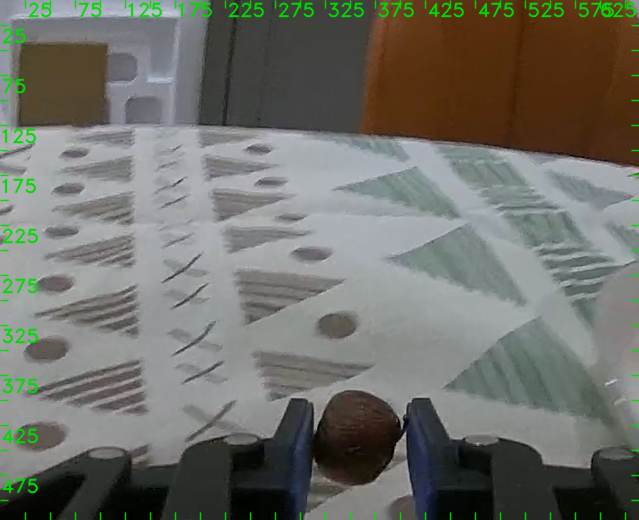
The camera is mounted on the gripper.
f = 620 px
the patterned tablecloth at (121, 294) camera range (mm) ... 269
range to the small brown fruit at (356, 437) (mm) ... 129
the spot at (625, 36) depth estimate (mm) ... 720
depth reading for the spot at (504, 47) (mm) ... 708
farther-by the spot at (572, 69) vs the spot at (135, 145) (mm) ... 336
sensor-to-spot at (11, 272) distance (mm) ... 270
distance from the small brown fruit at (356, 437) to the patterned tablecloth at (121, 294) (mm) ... 172
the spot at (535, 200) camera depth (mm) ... 412
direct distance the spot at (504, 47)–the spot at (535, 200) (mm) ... 378
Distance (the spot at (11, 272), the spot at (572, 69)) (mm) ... 716
